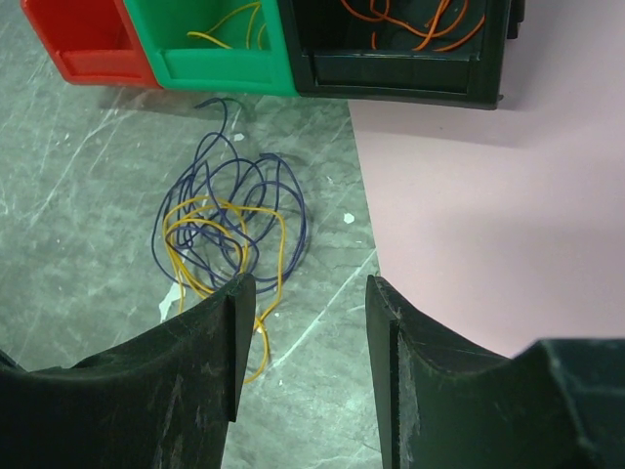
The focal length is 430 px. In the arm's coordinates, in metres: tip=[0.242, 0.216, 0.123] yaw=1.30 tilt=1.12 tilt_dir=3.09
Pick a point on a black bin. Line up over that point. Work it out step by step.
Black bin: pixel (343, 68)
Spot straight below the gripper: (395, 300)
Offset right in the picture ≈ -0.015 m
Offset up in the picture ≈ 0.130 m
Picture right, in the arm's axes = (cos(yaw), sin(yaw)) = (cos(1.30), sin(1.30)) = (0.267, 0.964)
Picture up, in the arm's axes = (-sin(yaw), cos(yaw)) = (-0.964, 0.267)
Move = offset right * picture right + offset up * picture up = -0.015 * (0.267, 0.964) + 0.130 * (-0.964, 0.267) = (-0.129, 0.020) m
Goal = tip + move = (0.242, 0.216) + (-0.129, 0.020) = (0.113, 0.236) m
Distance to move = sqrt((-0.129)^2 + 0.020^2) = 0.131 m
Already lined up (within 0.02 m)? 0.131 >= 0.02, so no
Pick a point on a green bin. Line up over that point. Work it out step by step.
Green bin: pixel (192, 63)
Spot straight below the gripper: (395, 300)
Offset right in the picture ≈ -0.126 m
Offset up in the picture ≈ 0.161 m
Picture right, in the arm's axes = (cos(yaw), sin(yaw)) = (cos(1.30), sin(1.30)) = (0.267, 0.964)
Picture up, in the arm's axes = (-sin(yaw), cos(yaw)) = (-0.964, 0.267)
Move = offset right * picture right + offset up * picture up = -0.126 * (0.267, 0.964) + 0.161 * (-0.964, 0.267) = (-0.189, -0.078) m
Goal = tip + move = (0.242, 0.216) + (-0.189, -0.078) = (0.053, 0.138) m
Distance to move = sqrt((-0.189)^2 + (-0.078)^2) = 0.204 m
Already lined up (within 0.02 m)? 0.204 >= 0.02, so no
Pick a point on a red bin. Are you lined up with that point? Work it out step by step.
Red bin: pixel (84, 28)
Spot straight below the gripper: (395, 300)
Offset right in the picture ≈ -0.261 m
Offset up in the picture ≈ 0.237 m
Picture right, in the arm's axes = (cos(yaw), sin(yaw)) = (cos(1.30), sin(1.30)) = (0.267, 0.964)
Picture up, in the arm's axes = (-sin(yaw), cos(yaw)) = (-0.964, 0.267)
Move = offset right * picture right + offset up * picture up = -0.261 * (0.267, 0.964) + 0.237 * (-0.964, 0.267) = (-0.298, -0.188) m
Goal = tip + move = (0.242, 0.216) + (-0.298, -0.188) = (-0.056, 0.028) m
Distance to move = sqrt((-0.298)^2 + (-0.188)^2) = 0.352 m
Lined up (within 0.02 m)? 0.352 >= 0.02, so no
